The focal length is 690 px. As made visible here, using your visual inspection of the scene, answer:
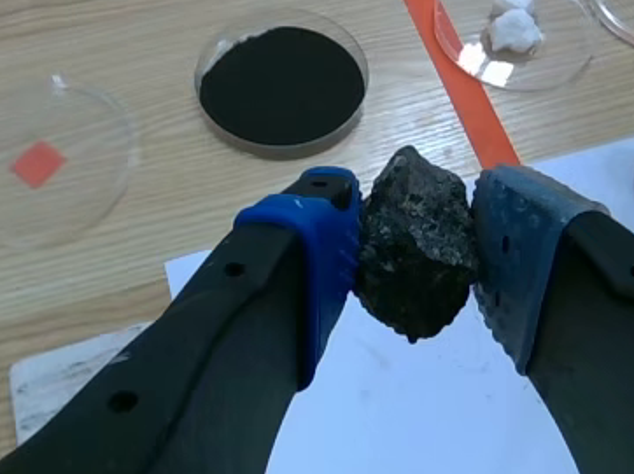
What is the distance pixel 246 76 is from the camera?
34.8 centimetres

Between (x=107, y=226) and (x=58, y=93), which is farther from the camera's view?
(x=58, y=93)

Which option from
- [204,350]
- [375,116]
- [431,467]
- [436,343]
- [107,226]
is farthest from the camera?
[375,116]

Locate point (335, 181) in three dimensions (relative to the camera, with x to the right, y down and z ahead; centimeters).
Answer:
(0.4, -1.1, 13.0)

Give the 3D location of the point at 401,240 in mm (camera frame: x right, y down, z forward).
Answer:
(16, 1, 129)

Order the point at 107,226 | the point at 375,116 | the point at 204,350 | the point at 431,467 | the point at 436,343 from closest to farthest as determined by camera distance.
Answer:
the point at 204,350 < the point at 431,467 < the point at 436,343 < the point at 107,226 < the point at 375,116

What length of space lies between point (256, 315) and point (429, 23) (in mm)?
308

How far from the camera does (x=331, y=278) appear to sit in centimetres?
12.5

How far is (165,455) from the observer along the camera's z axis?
7.3 centimetres

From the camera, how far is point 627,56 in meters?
0.361

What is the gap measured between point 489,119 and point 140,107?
17.4cm

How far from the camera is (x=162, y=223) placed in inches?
12.47

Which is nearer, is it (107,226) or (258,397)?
(258,397)

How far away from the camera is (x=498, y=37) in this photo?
35.3 cm

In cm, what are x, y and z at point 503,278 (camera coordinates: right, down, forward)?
(3.5, 0.8, 12.7)

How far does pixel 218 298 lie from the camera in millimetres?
95

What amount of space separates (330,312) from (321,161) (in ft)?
0.688

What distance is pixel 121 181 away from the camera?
32.6 centimetres

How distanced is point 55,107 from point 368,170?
6.20 inches

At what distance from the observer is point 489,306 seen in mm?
134

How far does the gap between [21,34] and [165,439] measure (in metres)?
0.346

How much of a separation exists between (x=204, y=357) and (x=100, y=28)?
0.324m

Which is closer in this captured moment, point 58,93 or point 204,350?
point 204,350
